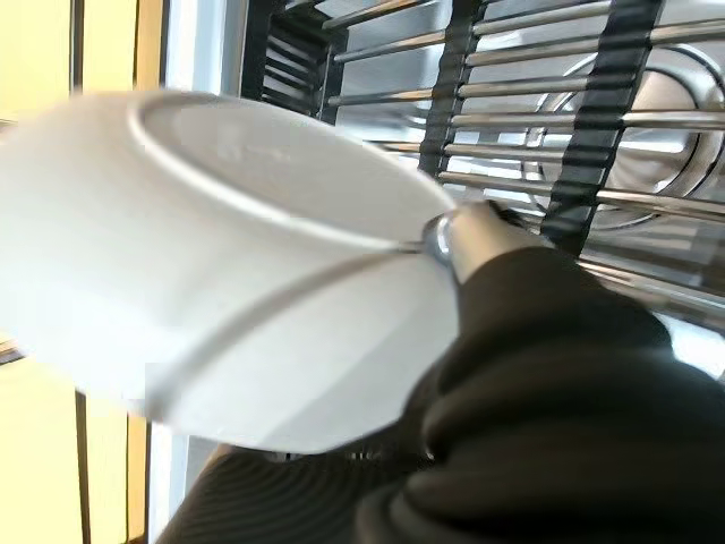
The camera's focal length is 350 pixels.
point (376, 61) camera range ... 24.7 cm.
